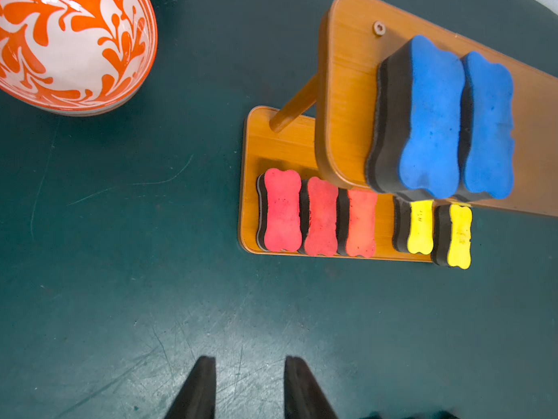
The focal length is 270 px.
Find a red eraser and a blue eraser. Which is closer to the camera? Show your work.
Red eraser: pixel (278, 236), depth ≈ 24.1 cm
Blue eraser: pixel (487, 94), depth ≈ 13.9 cm
Compare the depths: 13.9 < 24.1
Closer: blue eraser
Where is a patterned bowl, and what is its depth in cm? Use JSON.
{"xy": [60, 43], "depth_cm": 20.5}
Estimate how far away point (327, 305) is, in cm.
28.7
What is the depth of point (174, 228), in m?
0.24
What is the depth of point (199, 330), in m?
0.24
